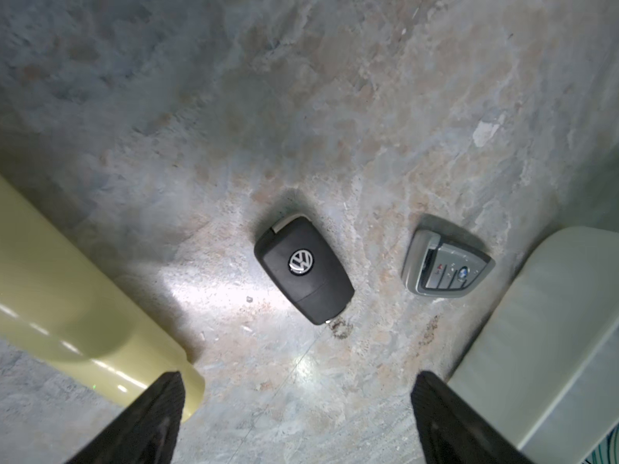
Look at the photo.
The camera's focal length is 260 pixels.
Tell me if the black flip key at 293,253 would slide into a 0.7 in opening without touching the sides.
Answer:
No.
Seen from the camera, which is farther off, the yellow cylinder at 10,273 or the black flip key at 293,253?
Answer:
The black flip key.
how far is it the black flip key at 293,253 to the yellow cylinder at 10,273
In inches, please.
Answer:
~3.9 in.
